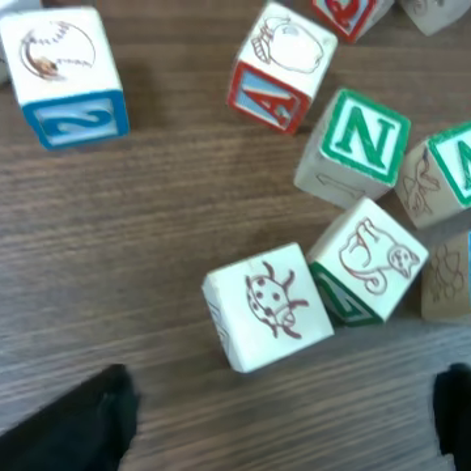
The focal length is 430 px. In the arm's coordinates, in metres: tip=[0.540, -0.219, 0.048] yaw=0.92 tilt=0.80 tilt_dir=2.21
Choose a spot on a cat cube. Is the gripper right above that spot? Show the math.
Cat cube: pixel (373, 255)
Going straight down, the gripper lands at: (245, 380)
Error right in the picture ≈ 0.035 m
Error up in the picture ≈ 0.039 m
Picture right, in the arm's axes = (cos(yaw), sin(yaw)) = (cos(0.92), sin(0.92)) = (0.606, 0.796)
Picture up, in the arm's axes = (-sin(yaw), cos(yaw)) = (-0.796, 0.606)
Move = error right * picture right + error up * picture up = 0.035 * (0.606, 0.796) + 0.039 * (-0.796, 0.606) = (-0.010, 0.051) m
Goal = tip + move = (0.540, -0.219) + (-0.010, 0.051) = (0.530, -0.168) m
Distance to move = sqrt((-0.010)^2 + 0.051^2) = 0.052 m
Lined up (within 0.02 m)? 0.052 >= 0.02, so no
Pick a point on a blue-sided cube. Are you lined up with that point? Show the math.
Blue-sided cube: pixel (68, 75)
Going straight down, the gripper lands at: (245, 380)
Error right in the picture ≈ -0.062 m
Error up in the picture ≈ 0.087 m
Picture right, in the arm's axes = (cos(yaw), sin(yaw)) = (cos(0.92), sin(0.92)) = (0.606, 0.796)
Picture up, in the arm's axes = (-sin(yaw), cos(yaw)) = (-0.796, 0.606)
Move = error right * picture right + error up * picture up = -0.062 * (0.606, 0.796) + 0.087 * (-0.796, 0.606) = (-0.107, 0.003) m
Goal = tip + move = (0.540, -0.219) + (-0.107, 0.003) = (0.433, -0.216) m
Distance to move = sqrt((-0.107)^2 + 0.003^2) = 0.107 m
Lined up (within 0.02 m)? 0.107 >= 0.02, so no
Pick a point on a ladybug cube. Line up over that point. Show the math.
Ladybug cube: pixel (268, 308)
Going straight down, the gripper lands at: (245, 380)
Error right in the picture ≈ 0.001 m
Error up in the picture ≈ 0.021 m
Picture right, in the arm's axes = (cos(yaw), sin(yaw)) = (cos(0.92), sin(0.92)) = (0.606, 0.796)
Picture up, in the arm's axes = (-sin(yaw), cos(yaw)) = (-0.796, 0.606)
Move = error right * picture right + error up * picture up = 0.001 * (0.606, 0.796) + 0.021 * (-0.796, 0.606) = (-0.016, 0.014) m
Goal = tip + move = (0.540, -0.219) + (-0.016, 0.014) = (0.524, -0.205) m
Distance to move = sqrt((-0.016)^2 + 0.014^2) = 0.021 m
Lined up before moving (within 0.02 m)? 0.021 >= 0.02, so no
